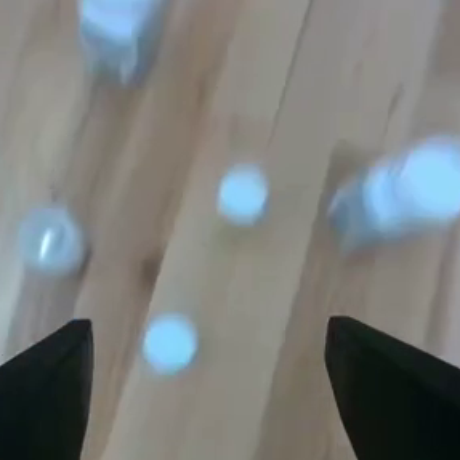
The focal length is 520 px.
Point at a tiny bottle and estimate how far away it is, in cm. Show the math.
Pixel: (169, 343)
Edges: (170, 313), (170, 374)
Apparent size = 374 - 313 = 61 px
Physical size ≈ 3.1 cm
Distance = focal length · physical size / apparent size = 520 · 3.1 / 61 = 26.4 cm
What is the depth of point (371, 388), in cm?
8.7
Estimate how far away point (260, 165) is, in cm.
34.4
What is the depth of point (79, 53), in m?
0.34
